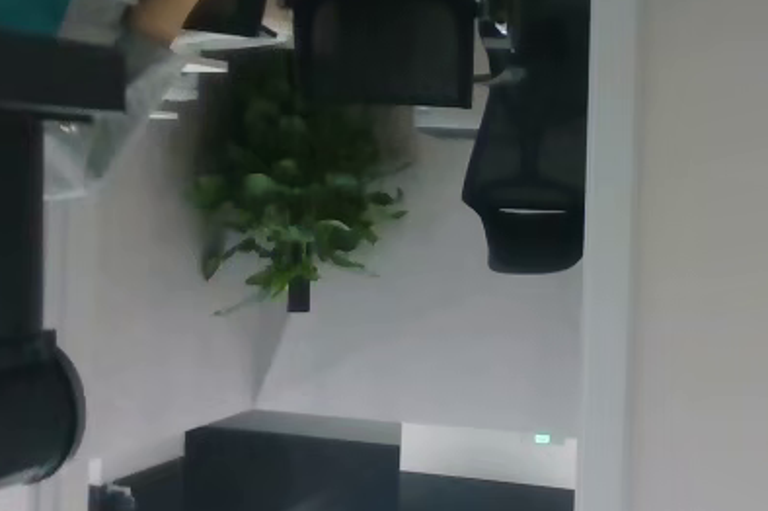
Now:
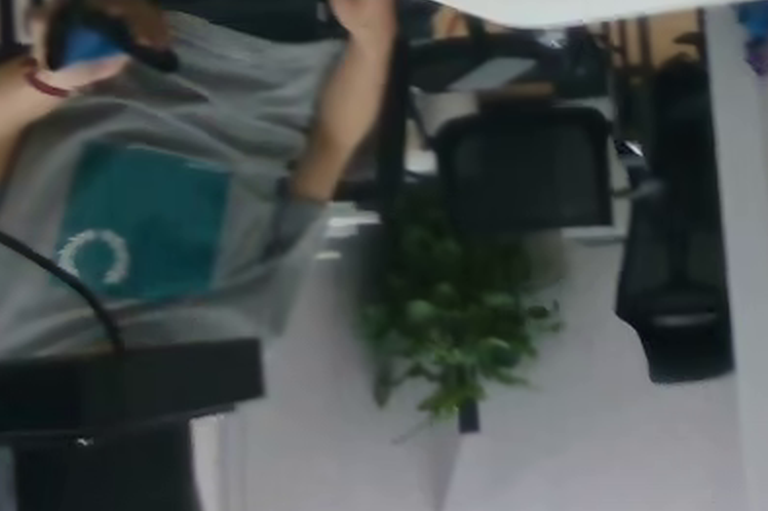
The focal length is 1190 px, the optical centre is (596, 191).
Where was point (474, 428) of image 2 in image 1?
[303, 307]
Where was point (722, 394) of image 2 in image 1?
[563, 293]
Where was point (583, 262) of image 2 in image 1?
[432, 153]
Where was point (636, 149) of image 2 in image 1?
[503, 30]
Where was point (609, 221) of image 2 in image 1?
[466, 103]
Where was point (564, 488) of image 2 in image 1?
[390, 374]
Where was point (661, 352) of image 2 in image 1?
[505, 240]
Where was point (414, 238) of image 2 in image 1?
[258, 112]
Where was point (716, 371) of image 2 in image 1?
[560, 265]
